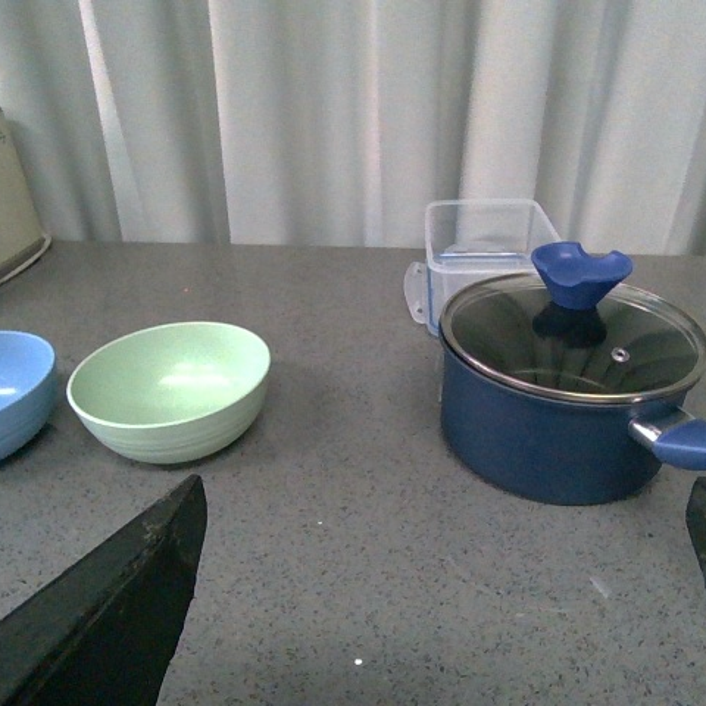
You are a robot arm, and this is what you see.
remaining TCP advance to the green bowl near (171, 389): 31.0 centimetres
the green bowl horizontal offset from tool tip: 17.9 centimetres to the left
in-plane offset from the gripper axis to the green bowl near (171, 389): 17.9 centimetres to the left; 18.0 centimetres down
